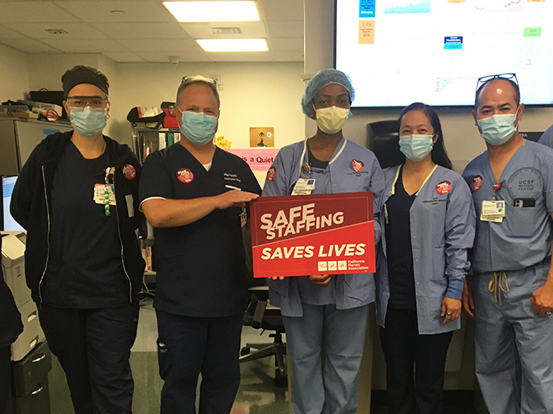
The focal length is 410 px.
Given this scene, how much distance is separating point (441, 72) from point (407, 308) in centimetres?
144

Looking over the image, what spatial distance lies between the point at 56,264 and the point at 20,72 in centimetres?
564

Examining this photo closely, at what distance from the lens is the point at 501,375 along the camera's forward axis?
1.86 meters

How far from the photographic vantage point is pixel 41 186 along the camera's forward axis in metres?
1.69

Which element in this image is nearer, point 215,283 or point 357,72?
point 215,283

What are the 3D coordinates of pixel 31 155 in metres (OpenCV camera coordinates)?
(-1.00, -0.21, 1.74)

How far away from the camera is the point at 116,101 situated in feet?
22.3

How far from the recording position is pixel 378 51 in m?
2.37

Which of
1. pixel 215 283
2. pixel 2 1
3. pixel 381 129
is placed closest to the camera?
pixel 215 283

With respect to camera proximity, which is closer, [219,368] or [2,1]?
[219,368]

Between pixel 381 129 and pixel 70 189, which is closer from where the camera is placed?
pixel 70 189

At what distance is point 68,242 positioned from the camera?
5.45ft

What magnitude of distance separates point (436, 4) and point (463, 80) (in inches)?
17.9

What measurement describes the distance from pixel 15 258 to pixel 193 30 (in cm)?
379

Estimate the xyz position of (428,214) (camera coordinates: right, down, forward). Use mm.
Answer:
(649, 33, 1723)

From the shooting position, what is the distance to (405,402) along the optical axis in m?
1.86

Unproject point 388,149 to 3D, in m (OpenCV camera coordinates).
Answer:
(0.61, -0.31, 2.20)

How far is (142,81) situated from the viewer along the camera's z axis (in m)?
6.81

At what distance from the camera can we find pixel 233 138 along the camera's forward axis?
698 cm

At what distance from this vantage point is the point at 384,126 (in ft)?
7.30

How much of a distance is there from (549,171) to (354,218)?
33.8 inches

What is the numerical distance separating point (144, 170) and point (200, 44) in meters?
4.57

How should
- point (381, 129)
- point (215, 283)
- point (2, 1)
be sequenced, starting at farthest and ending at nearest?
point (2, 1) → point (381, 129) → point (215, 283)
